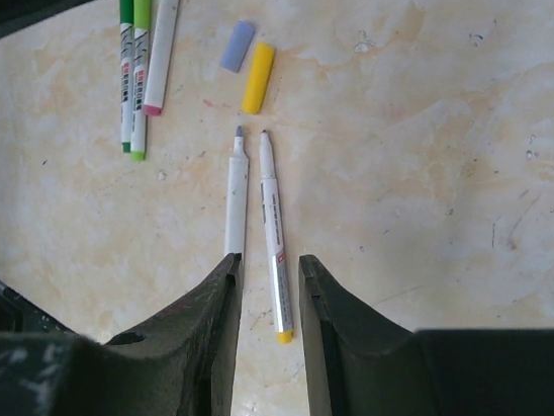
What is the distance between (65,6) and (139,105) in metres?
0.160

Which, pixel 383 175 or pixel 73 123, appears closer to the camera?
pixel 383 175

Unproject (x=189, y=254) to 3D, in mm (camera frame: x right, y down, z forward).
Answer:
(-63, 34, 288)

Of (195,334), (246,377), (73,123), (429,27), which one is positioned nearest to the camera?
(195,334)

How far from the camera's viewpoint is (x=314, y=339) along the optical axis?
9.7 centimetres

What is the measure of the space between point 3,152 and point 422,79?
439 millimetres

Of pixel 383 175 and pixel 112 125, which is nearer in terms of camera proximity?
pixel 383 175

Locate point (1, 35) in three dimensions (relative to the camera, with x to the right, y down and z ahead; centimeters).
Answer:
(-9.3, -5.8, 13.3)

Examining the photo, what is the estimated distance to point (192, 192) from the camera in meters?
0.285

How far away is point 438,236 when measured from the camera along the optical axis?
198 mm

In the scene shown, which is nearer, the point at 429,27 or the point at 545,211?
the point at 545,211

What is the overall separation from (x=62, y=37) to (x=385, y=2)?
307 mm

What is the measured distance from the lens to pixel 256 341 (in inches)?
10.17

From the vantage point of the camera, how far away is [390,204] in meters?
0.210

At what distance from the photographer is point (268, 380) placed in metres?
0.254

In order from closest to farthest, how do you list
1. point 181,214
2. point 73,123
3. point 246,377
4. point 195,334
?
point 195,334, point 246,377, point 181,214, point 73,123

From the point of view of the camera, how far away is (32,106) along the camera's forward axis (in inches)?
15.62

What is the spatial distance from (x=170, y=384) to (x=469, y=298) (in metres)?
0.179

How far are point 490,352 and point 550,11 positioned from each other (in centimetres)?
19.8

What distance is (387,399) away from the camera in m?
0.049

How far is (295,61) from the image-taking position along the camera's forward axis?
23.8 cm

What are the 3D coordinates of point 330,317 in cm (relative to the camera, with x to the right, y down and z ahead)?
(1.2, 2.4, 8.8)

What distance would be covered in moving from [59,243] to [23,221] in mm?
69
